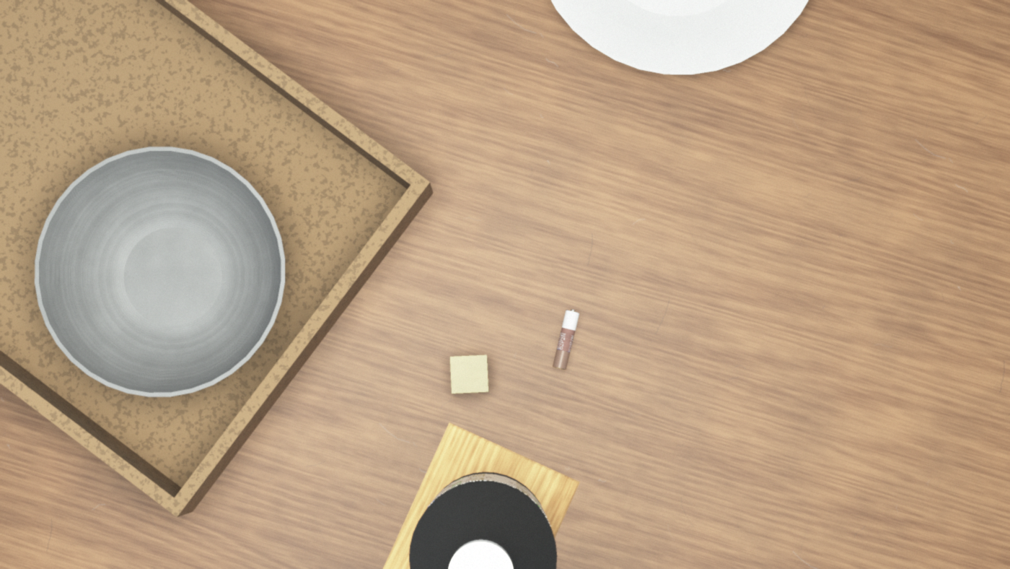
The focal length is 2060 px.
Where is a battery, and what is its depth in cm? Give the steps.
Position in the image: (565, 339)
Edge pixels: (559, 368), (573, 310)
Size in the image = √((573 - 559)² + (368 - 310)²) = 60 px
Actual size ≈ 4.5 cm
Depth = focal length · actual size / size in the image = 2060 · 4.5 / 60 = 154.5 cm
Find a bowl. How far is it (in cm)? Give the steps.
Position in the image: (159, 271)
Edge pixels: (34, 271), (284, 271)
Size in the image = 284 - 34 = 250 px
Actual size ≈ 18.0 cm
Depth = focal length · actual size / size in the image = 2060 · 18.0 / 250 = 148.3 cm
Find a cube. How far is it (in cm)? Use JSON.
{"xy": [469, 374], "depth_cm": 152.6}
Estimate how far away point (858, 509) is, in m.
1.548
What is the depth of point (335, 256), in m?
1.556
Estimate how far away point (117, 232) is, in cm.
154.7
